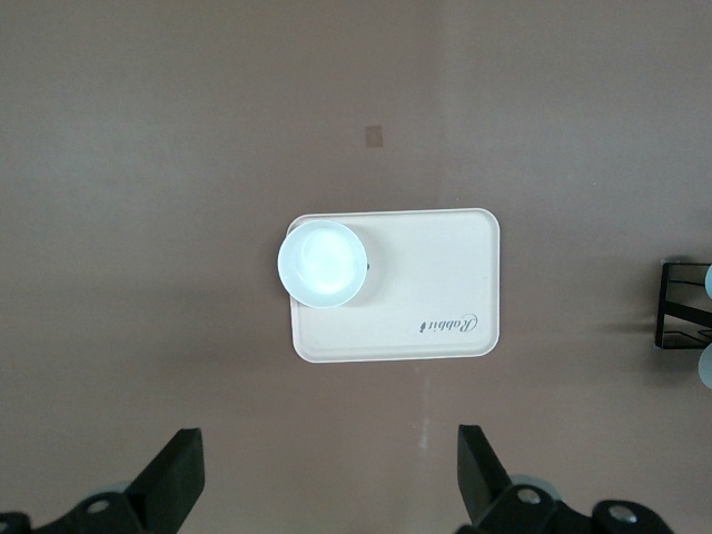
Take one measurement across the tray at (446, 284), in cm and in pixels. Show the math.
Actual span ≈ 21.9 cm
Edges: (392, 212), (398, 359)
Apparent span = √((398 - 392)² + (359 - 212)²) = 147 px
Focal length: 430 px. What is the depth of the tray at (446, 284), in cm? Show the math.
Depth = focal length · actual span / apparent span = 430 · 21.9 / 147 = 64.1 cm
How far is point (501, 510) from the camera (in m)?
0.101
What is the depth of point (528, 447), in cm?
67.1
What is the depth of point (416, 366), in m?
0.652
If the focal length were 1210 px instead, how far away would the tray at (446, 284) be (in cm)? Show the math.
Depth = focal length · actual span / apparent span = 1210 · 21.9 / 147 = 180.3 cm
